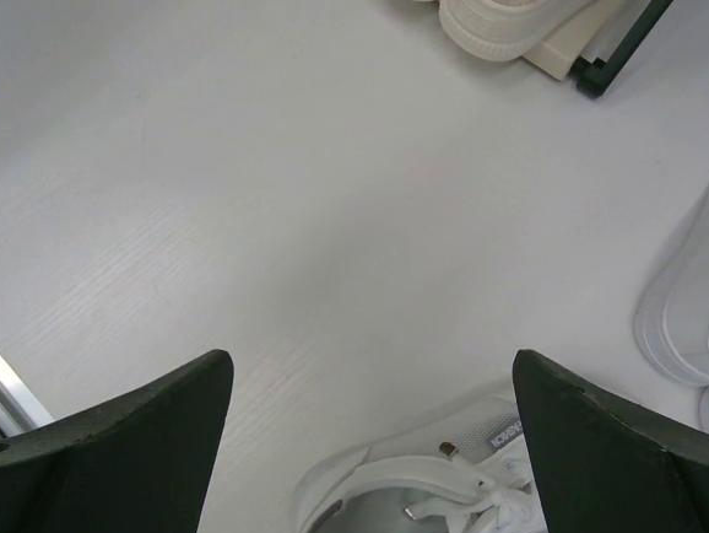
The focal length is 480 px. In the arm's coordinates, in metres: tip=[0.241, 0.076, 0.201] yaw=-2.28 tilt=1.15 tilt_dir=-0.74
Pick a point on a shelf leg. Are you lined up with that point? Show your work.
Shelf leg: at (621, 52)
Where the gripper would land if lowered straight down: (354, 404)
Offset right in the picture ≈ 0.203 m
Offset up in the picture ≈ 0.267 m
Picture right, in the arm's axes = (cos(yaw), sin(yaw)) = (cos(-2.28), sin(-2.28)) = (-0.651, -0.759)
Picture up, in the arm's axes = (-sin(yaw), cos(yaw)) = (0.759, -0.651)
Move = offset right * picture right + offset up * picture up = 0.203 * (-0.651, -0.759) + 0.267 * (0.759, -0.651) = (0.070, -0.328) m
Target = tip + move = (0.241, 0.076) + (0.070, -0.328) = (0.311, -0.252) m
Distance to move = sqrt(0.070^2 + (-0.328)^2) = 0.335 m
Lined up (within 0.02 m)? 0.335 >= 0.02, so no
